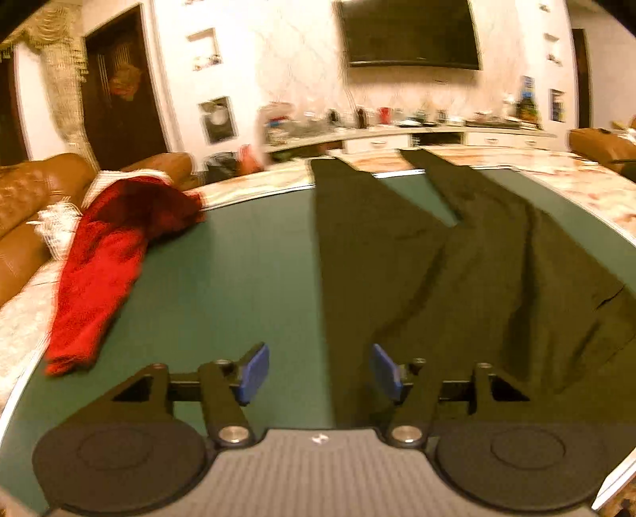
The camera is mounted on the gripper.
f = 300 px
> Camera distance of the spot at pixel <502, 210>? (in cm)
34.6
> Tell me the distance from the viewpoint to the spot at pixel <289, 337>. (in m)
0.240
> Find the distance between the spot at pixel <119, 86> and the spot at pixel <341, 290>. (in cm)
303.9
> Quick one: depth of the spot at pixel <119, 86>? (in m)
1.859
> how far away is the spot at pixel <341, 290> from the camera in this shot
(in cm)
27.5
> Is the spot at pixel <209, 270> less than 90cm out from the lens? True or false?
True.
